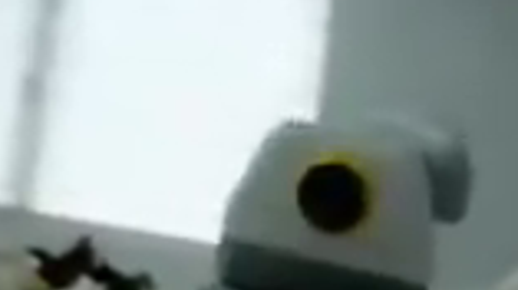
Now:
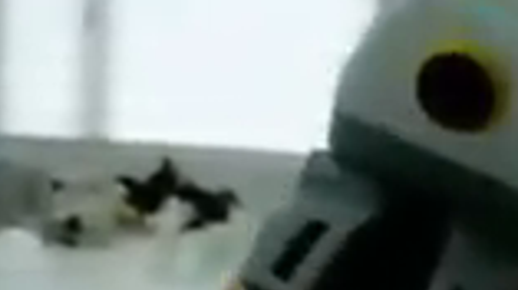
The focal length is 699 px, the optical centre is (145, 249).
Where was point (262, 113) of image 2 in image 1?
[185, 202]
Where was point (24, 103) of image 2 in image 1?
out of view
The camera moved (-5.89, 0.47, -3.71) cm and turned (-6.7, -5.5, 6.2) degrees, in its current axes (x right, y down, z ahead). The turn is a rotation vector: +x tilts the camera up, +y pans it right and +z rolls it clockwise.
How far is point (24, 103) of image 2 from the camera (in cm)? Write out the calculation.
Match in image 1: out of view, so can't triangulate
Estimated depth ≈ 285.6 cm
